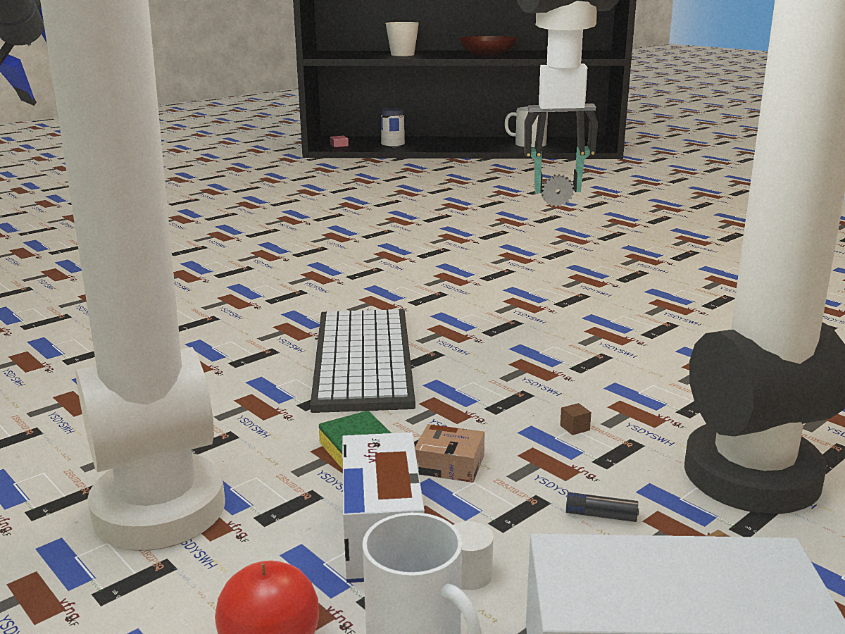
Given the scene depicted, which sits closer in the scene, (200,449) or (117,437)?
(117,437)

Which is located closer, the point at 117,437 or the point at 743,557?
the point at 743,557

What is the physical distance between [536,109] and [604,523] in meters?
0.625

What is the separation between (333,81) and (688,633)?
7.294ft

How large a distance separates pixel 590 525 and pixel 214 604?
0.366 m

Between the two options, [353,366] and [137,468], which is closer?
[137,468]

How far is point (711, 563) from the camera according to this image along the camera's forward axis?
0.659 meters

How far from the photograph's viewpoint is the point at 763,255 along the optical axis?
2.661 feet

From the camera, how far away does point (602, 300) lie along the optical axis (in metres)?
1.413

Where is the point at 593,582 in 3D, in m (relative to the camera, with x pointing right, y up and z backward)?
(0.127, -0.197, -0.639)

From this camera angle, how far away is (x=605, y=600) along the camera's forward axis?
24.48 inches

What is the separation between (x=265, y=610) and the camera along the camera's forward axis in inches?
25.72

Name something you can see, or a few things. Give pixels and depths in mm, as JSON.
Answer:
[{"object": "keyboard", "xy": [362, 363], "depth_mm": 1168}, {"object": "cylinder", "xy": [475, 554], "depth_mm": 755}]

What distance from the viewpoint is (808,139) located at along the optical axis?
757 millimetres

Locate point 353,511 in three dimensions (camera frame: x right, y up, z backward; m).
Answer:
(-0.060, -0.169, -0.754)

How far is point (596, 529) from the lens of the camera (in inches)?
33.46

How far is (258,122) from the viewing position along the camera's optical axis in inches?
116.34

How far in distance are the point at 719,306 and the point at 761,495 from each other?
576 mm
